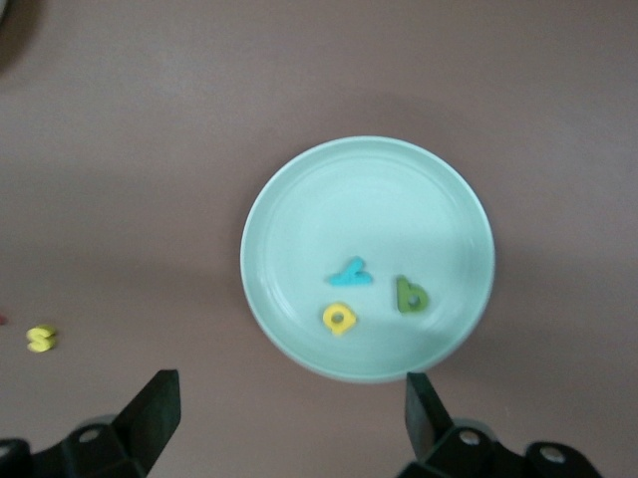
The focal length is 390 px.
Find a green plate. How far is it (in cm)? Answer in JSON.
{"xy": [359, 199], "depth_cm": 31.6}
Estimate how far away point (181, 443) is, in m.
0.386
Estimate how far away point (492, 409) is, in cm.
34.8
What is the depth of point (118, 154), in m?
0.332
